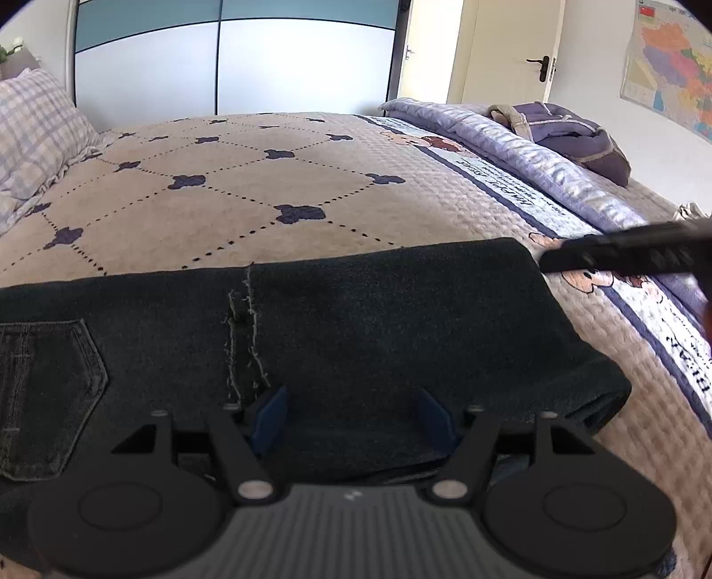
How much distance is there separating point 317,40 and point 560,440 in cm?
175.6

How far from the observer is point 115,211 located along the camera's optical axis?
348 mm

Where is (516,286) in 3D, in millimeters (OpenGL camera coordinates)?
(114, 19, -211)

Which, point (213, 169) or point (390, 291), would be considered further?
point (213, 169)

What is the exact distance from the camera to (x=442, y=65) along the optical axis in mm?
2023

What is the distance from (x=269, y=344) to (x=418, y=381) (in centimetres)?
7.8

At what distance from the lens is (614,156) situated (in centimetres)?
60.8

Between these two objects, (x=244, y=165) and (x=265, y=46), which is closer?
(x=244, y=165)

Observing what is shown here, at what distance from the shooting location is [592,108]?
121.9 centimetres

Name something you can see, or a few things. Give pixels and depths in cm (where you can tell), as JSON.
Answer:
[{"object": "wall map", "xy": [671, 80]}, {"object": "beige quilted bed", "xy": [249, 209], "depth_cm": 36.1}, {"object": "purple bag", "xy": [574, 133], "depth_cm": 63.9}, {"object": "checked pillow", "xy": [31, 133]}]

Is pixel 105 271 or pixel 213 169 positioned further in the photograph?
pixel 213 169

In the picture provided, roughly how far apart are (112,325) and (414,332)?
17.9cm

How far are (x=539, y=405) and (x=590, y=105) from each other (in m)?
2.046

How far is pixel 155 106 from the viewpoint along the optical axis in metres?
1.163

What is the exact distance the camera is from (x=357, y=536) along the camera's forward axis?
0.048 meters

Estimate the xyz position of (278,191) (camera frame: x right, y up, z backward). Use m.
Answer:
(-0.098, 0.162, -0.414)

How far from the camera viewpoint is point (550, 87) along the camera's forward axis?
140.8 cm

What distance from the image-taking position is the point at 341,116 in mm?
1006
